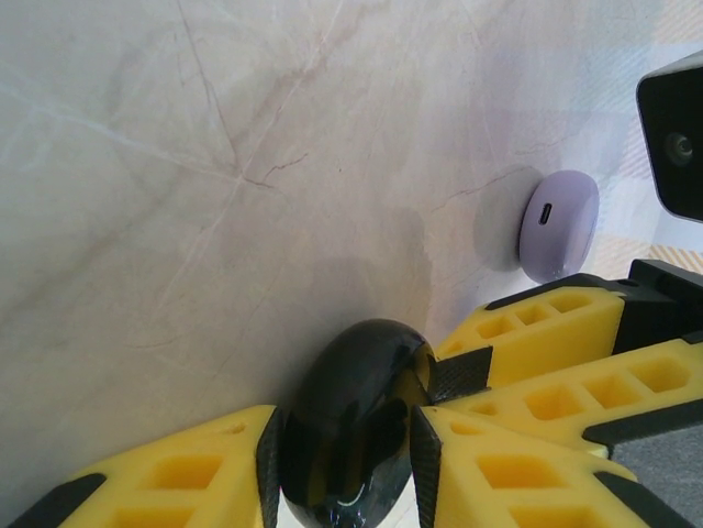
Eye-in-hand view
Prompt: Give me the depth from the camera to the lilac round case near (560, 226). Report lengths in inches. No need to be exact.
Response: 6 in

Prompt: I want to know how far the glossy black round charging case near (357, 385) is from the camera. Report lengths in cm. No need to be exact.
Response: 9 cm

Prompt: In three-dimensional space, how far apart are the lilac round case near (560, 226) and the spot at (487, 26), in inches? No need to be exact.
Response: 3 in

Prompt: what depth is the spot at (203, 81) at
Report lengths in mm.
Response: 64 mm

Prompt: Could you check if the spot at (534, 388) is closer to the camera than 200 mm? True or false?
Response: true

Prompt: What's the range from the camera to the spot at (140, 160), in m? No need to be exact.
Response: 0.06 m

